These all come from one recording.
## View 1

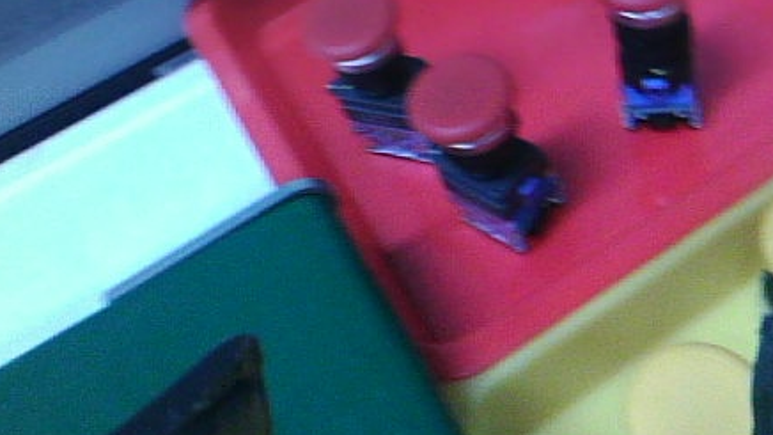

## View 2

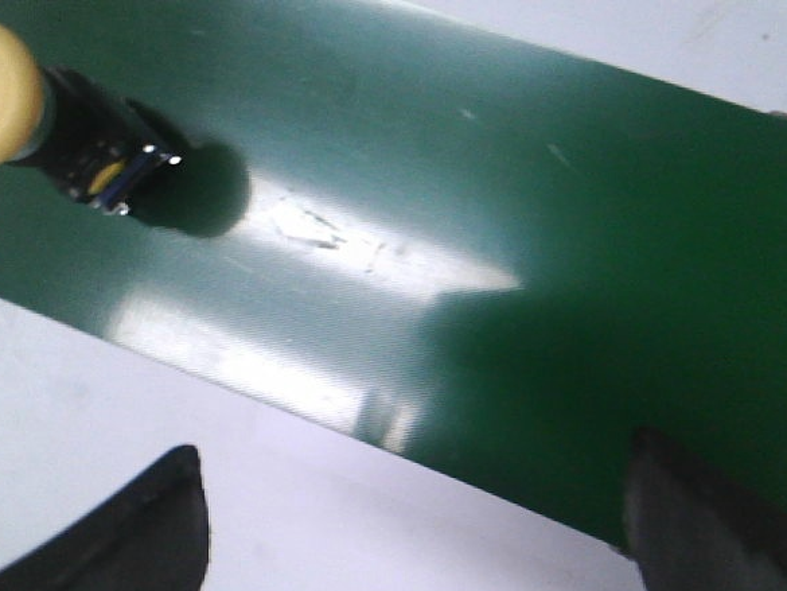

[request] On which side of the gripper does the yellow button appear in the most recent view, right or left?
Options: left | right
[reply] left
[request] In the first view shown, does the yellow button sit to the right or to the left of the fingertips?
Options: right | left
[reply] right
